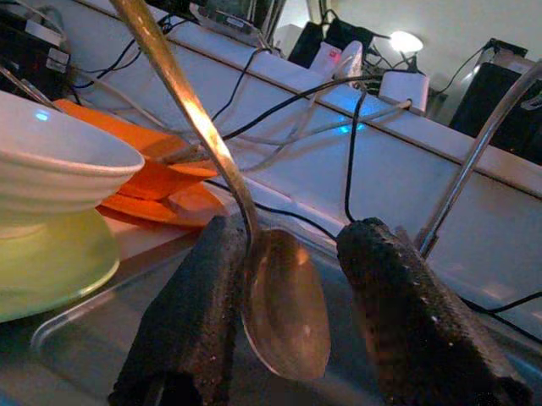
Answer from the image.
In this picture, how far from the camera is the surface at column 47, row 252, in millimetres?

212 millimetres

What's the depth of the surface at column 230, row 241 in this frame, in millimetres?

86 millimetres

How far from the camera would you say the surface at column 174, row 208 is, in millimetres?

394 millimetres

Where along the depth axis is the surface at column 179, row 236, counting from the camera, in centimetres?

34.0 centimetres

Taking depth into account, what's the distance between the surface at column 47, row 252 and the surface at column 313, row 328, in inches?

7.1 inches

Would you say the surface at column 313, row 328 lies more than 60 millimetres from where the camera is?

yes

